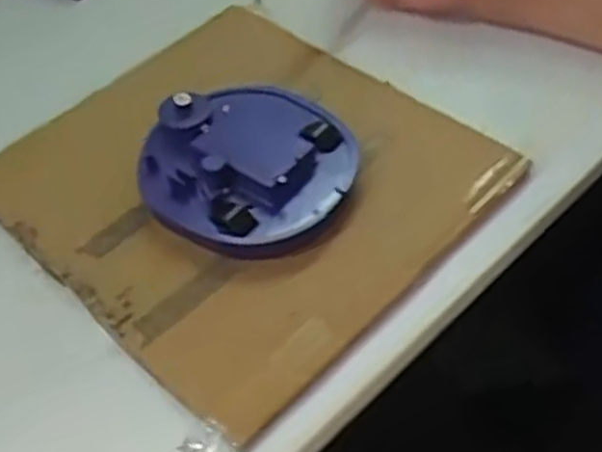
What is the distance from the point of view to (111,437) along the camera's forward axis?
320mm

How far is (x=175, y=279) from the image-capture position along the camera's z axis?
36.4 cm

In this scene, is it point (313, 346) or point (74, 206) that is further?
point (74, 206)

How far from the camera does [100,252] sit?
0.37 metres

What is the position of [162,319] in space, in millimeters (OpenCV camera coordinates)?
(-64, 43, 351)

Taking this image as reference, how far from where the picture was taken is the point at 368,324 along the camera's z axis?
1.147 feet

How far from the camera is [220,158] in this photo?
0.38m

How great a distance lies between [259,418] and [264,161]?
13.0 cm

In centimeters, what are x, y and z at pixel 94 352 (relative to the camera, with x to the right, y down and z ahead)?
(-9.6, 5.9, 35.1)

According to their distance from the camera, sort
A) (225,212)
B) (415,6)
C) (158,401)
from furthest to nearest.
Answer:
(415,6) → (225,212) → (158,401)

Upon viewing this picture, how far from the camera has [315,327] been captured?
0.35 meters

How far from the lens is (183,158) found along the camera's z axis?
1.271 ft

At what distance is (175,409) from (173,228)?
0.09m

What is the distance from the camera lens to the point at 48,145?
0.46 m

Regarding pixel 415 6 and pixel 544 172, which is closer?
pixel 544 172

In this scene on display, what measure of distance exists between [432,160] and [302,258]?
0.10 m

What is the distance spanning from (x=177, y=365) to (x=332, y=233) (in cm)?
10.0

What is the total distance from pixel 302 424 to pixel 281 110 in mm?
177

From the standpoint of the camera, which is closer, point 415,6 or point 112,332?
point 112,332

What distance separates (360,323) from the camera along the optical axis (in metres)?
0.35

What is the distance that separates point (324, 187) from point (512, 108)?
127 millimetres

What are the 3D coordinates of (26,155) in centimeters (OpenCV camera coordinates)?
(-16.6, -4.2, 46.0)

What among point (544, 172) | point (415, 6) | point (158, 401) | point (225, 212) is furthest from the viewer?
point (415, 6)
